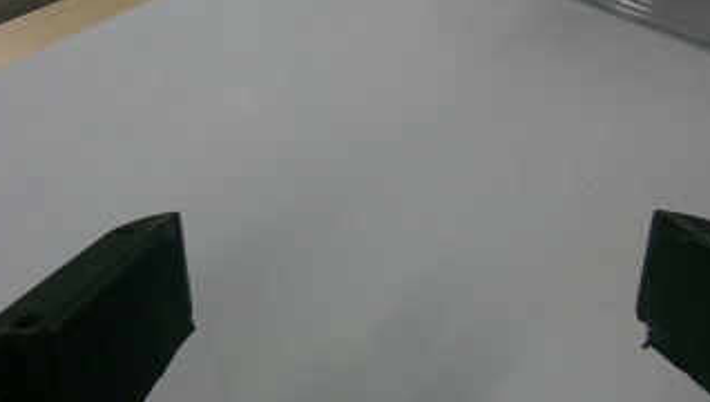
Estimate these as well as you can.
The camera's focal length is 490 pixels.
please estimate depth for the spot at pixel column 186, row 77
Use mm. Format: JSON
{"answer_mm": 301}
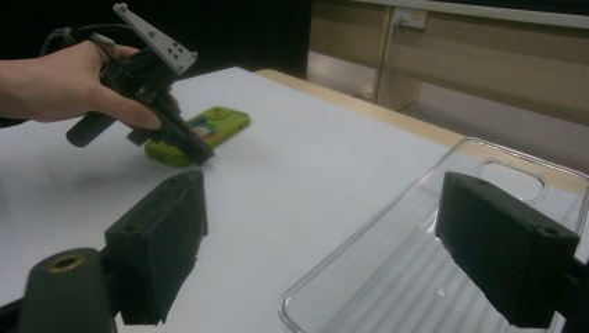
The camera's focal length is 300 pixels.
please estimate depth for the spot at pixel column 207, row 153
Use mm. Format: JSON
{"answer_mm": 359}
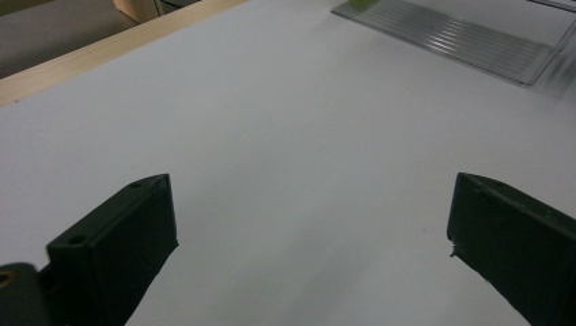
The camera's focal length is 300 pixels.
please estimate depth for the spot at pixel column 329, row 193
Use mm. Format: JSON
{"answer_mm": 221}
